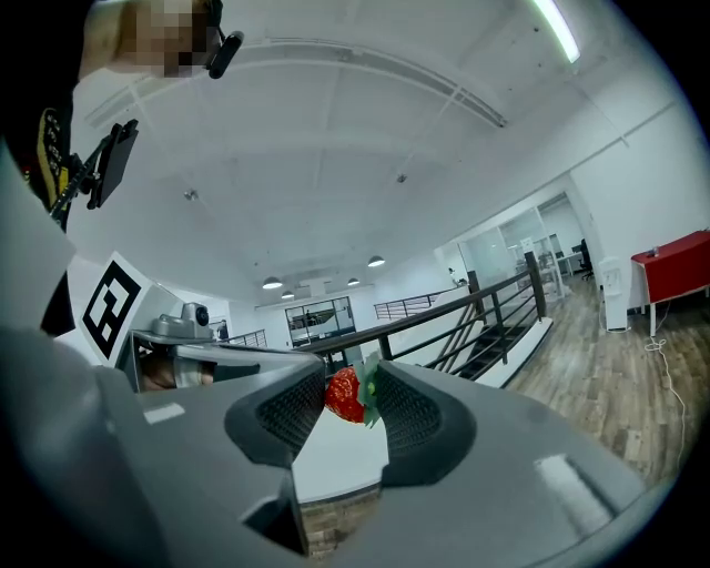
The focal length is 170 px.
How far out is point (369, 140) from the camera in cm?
228.2

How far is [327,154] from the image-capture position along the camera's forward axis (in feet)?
7.98

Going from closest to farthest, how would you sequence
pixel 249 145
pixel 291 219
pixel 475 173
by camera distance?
1. pixel 249 145
2. pixel 475 173
3. pixel 291 219

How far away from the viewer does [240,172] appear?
7.254 feet

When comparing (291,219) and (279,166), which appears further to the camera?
(291,219)

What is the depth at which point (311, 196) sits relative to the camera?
331.0 cm

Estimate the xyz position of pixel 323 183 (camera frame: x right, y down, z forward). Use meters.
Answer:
(-0.631, -1.962, 3.057)

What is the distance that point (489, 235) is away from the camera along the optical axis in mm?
4281

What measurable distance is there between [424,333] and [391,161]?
3.33 metres

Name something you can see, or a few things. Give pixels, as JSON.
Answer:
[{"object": "red strawberry", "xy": [343, 394]}]

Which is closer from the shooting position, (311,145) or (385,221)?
(311,145)

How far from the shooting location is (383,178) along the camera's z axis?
10.561 ft

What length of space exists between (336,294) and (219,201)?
592.6 centimetres

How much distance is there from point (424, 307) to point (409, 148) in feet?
14.81

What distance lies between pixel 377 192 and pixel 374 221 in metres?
1.12

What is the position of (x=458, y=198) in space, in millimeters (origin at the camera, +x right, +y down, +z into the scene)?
(2321, -1858, 3161)

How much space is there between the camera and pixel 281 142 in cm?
197.2

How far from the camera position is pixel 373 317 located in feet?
25.87
